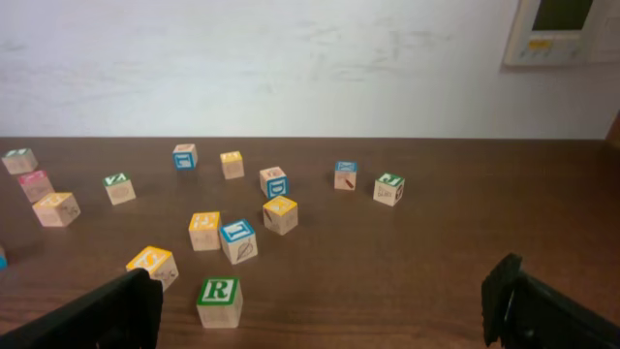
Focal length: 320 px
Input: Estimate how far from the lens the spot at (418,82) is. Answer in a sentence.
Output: From the look of it, the spot at (418,82) is 0.577 metres from the camera.
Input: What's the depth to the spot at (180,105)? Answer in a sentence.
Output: Measured from the camera, the spot at (180,105) is 0.608 metres away.
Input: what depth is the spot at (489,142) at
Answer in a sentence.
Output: Relative to the camera, the spot at (489,142) sits at a depth of 0.609 metres.
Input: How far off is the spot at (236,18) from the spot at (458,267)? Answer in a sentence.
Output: Measured point to point, the spot at (458,267) and the spot at (236,18) are 0.497 metres apart.
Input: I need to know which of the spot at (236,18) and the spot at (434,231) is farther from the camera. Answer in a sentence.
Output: Of the pair the spot at (236,18) and the spot at (434,231), the one farther out is the spot at (236,18).
